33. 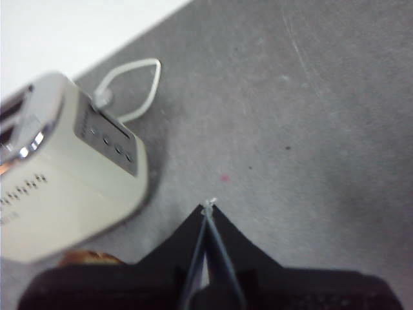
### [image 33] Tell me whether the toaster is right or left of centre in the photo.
Left.

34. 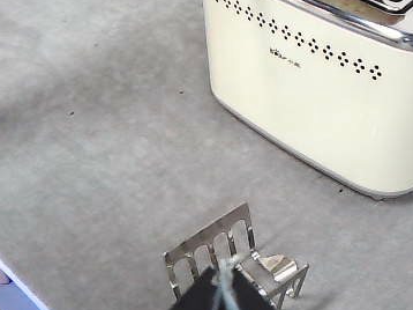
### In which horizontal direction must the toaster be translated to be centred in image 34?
Left.

